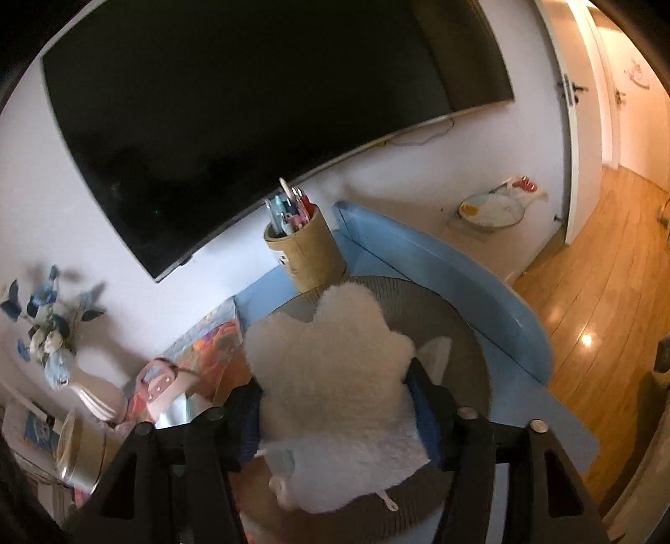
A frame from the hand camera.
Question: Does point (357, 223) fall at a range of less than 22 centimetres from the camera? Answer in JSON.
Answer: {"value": false}

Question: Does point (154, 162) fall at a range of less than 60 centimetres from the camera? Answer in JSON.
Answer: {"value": true}

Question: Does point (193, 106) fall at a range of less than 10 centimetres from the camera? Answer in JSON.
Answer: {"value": false}

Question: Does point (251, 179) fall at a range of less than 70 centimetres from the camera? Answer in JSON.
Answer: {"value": true}

